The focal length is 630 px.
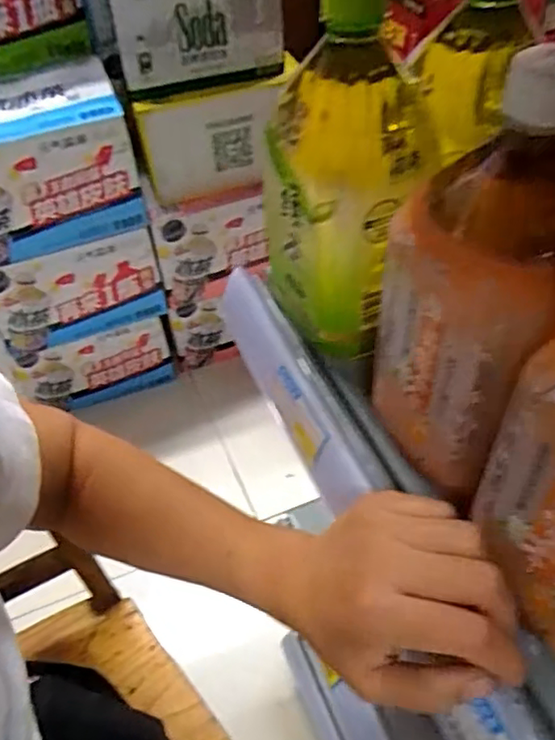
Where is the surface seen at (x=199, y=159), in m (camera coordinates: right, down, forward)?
(-0.157, -0.418, 1.307)

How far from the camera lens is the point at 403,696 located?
270 mm

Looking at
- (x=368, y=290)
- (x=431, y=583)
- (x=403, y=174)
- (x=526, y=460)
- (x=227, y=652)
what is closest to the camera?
(x=526, y=460)

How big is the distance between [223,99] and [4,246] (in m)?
0.491

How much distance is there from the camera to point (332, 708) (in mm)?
914

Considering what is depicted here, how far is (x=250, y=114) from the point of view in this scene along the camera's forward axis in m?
1.242

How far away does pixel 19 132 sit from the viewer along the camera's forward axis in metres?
1.122

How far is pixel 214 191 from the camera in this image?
1.367m

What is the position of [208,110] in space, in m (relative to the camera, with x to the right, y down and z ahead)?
(-0.129, -0.479, 1.221)

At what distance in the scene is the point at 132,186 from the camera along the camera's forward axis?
1213 mm

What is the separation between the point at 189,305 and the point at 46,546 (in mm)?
885

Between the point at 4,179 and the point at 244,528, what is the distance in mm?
970

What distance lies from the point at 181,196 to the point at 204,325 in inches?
12.34

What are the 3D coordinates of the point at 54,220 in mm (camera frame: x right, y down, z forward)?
(-418, -275, 1199)

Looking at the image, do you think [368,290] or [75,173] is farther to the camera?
[75,173]

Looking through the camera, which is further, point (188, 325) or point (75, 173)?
point (188, 325)

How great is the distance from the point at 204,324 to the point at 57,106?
1.845ft

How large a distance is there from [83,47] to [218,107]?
29.3cm

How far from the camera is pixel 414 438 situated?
32.9 centimetres

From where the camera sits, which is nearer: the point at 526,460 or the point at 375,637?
the point at 526,460

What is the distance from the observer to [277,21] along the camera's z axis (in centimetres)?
116.8

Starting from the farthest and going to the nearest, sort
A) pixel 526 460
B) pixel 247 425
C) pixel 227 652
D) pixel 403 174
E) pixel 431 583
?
pixel 247 425
pixel 227 652
pixel 403 174
pixel 431 583
pixel 526 460

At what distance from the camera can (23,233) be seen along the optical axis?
119.2 cm
